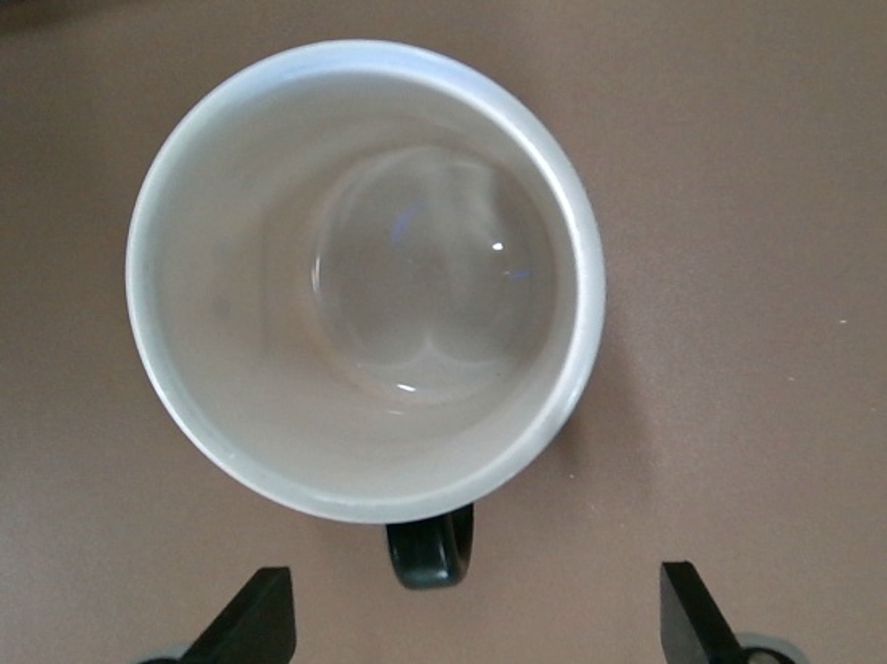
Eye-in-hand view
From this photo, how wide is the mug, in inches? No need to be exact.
4
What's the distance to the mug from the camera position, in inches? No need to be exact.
8
